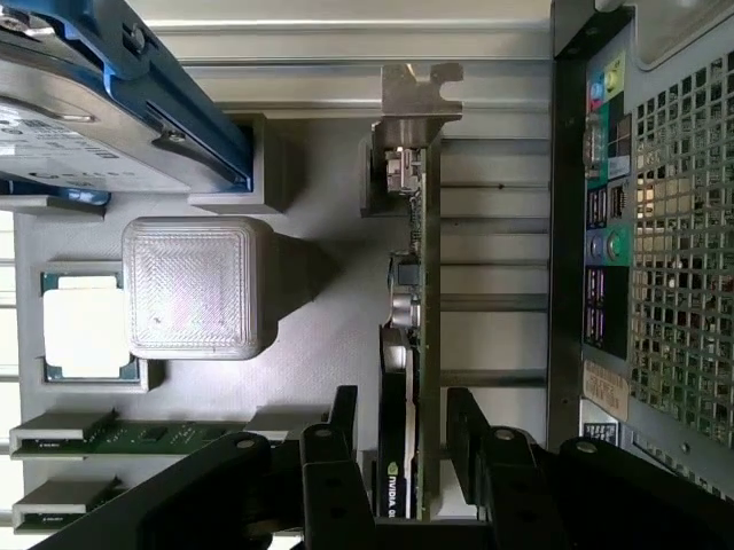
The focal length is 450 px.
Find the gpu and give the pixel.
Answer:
(428, 298)

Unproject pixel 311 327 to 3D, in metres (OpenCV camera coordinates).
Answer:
(-0.028, 0.024, 0.230)

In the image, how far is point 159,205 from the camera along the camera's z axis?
0.228 metres

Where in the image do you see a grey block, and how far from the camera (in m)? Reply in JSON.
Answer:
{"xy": [273, 172], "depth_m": 0.203}

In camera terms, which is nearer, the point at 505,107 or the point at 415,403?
the point at 415,403

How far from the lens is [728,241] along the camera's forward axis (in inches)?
4.92

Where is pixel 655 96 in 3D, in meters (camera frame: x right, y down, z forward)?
(0.102, -0.065, 0.158)

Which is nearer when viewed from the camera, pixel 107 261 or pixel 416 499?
pixel 416 499

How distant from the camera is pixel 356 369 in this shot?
0.231 metres

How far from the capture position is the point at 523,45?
0.223m

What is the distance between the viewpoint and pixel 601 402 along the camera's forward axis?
195mm

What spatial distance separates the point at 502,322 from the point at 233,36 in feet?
0.660

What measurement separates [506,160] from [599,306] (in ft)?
0.275

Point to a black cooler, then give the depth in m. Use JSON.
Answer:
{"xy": [396, 458], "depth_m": 0.153}

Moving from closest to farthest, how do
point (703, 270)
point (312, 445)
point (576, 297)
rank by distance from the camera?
point (312, 445) → point (703, 270) → point (576, 297)

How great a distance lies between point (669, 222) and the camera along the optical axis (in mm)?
151

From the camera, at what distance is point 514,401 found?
0.231 meters

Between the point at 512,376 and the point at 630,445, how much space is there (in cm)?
5.9

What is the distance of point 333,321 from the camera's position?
23.0 centimetres

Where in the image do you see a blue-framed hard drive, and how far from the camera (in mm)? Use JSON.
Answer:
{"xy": [92, 115], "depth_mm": 116}

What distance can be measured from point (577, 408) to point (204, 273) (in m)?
0.196

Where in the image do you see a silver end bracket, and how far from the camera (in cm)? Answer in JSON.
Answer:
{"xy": [418, 91], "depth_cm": 10.3}
